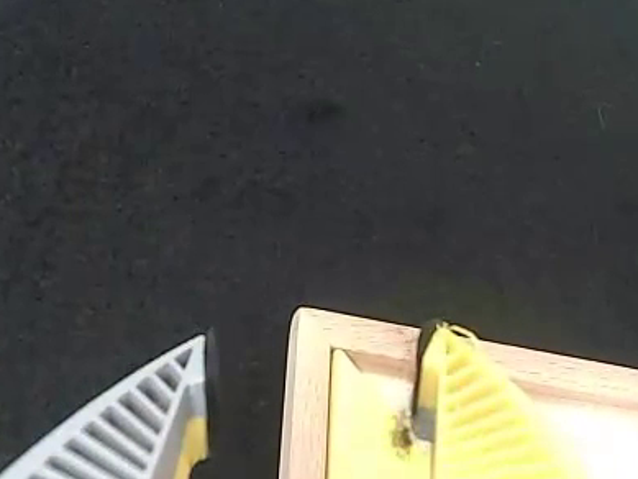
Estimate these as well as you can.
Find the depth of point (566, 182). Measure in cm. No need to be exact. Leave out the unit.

26

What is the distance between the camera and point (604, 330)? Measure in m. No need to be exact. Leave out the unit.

0.24

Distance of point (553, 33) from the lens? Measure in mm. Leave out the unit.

285

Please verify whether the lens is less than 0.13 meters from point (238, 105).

nope

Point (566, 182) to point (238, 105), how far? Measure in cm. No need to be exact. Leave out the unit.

11

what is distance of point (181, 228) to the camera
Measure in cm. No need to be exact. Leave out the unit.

21

